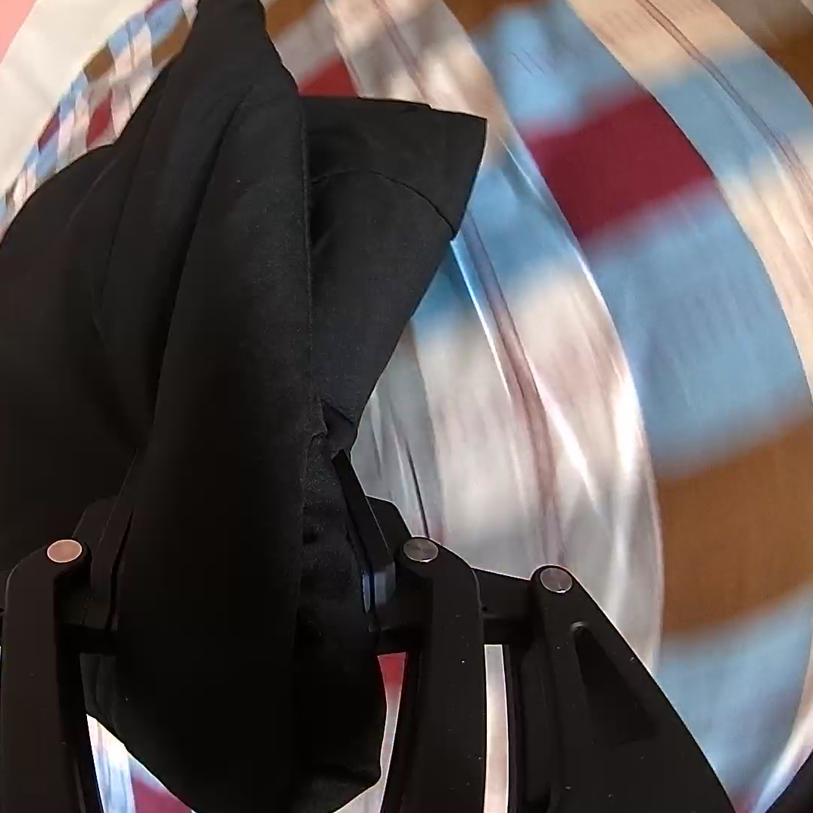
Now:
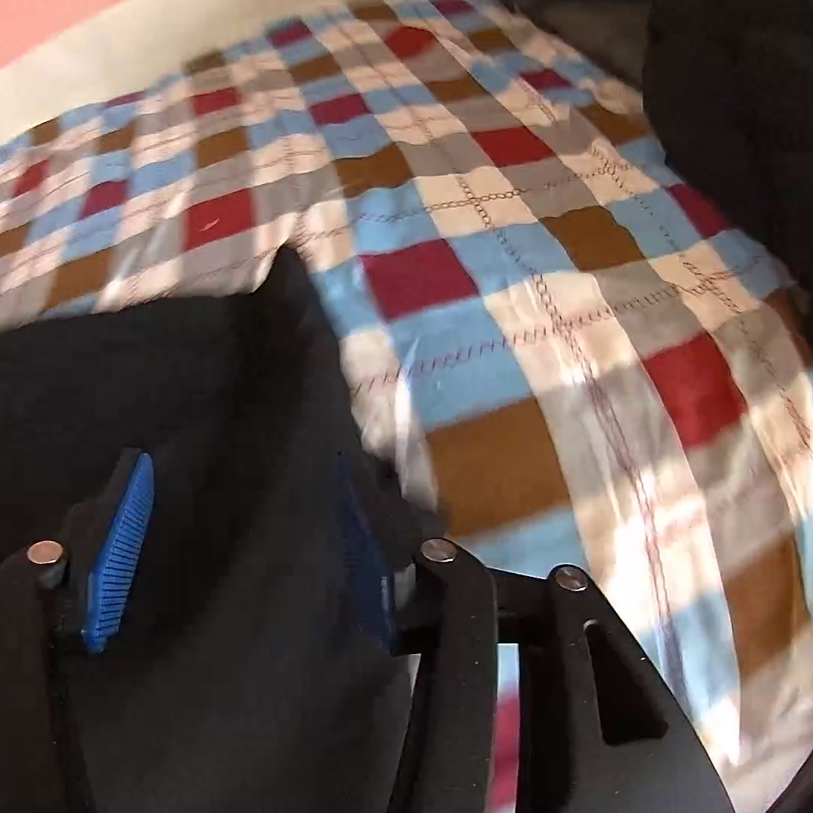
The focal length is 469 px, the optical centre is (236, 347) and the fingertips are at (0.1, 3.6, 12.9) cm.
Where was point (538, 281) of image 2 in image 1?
[788, 157]
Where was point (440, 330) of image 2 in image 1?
[674, 262]
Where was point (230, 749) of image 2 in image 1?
out of view
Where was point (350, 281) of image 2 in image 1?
[521, 180]
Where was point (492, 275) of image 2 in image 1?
[725, 148]
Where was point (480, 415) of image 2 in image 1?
[741, 436]
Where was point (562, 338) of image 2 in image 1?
out of view
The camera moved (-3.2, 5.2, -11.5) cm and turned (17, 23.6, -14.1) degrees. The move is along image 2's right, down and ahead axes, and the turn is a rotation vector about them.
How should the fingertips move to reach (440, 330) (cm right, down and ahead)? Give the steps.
In image 1: (674, 262)
Lens distortion: noticeable, but triangulation still works here
Corrected for the turn = (674, 262) rotated by (-17, -23.6, 14.1) degrees = (397, 472)
Shift in y = 472 - 330 = 142 px
Pixels from centre = 472 - 347 = 125 px
Depth = (focal length · move down - pixels from centre · move ahead) / shift = (469 · 5.2 - 125 · (-11.5)) / 142 = (2438.8 - (-1437.5)) / 142 = 3876.3 / 142 = 27.3 cm
Right of the camera ≈ 12.8 cm
Down from the camera ≈ -1.1 cm
Offset = (right, down, depth) - fingertips = (12.8, -1.1, 27.3) - (0.1, 3.6, 12.9) = (12.7, -4.7, 14.4) cm
Between the fingers? no
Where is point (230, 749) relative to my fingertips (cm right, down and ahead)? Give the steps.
In image 1: out of view, so can't triangulate
Estimated depth ≈ 14.4 cm
Right of the camera ≈ -0.2 cm
Down from the camera ≈ 17.2 cm
Offset = (right, down, depth) - fingertips = (-0.2, 17.2, 14.4) - (0.1, 3.6, 12.9) = (-0.3, 13.6, 1.5) cm
Between the fingers? no
